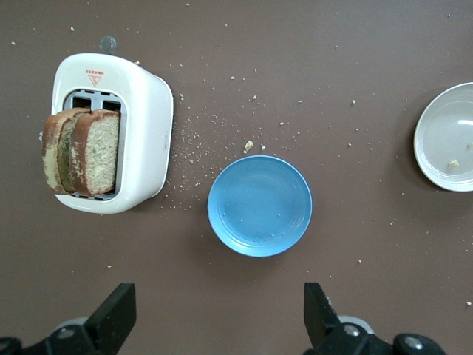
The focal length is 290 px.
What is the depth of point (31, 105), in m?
0.55
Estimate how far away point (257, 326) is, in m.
0.61
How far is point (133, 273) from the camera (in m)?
0.59
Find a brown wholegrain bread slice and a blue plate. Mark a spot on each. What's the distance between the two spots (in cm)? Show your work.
Brown wholegrain bread slice: pixel (60, 125), depth ≈ 32.9 cm
Blue plate: pixel (260, 200), depth ≈ 55.9 cm
Difference in the image plane ≈ 26.9 cm
Depth difference = 55.9 − 32.9 = 23.0 cm
Straight-line distance = √(difference in the image plane² + depth difference²) = √(26.9² + 23.0²) = 35.4 cm
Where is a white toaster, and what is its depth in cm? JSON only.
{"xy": [106, 81], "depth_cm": 37.9}
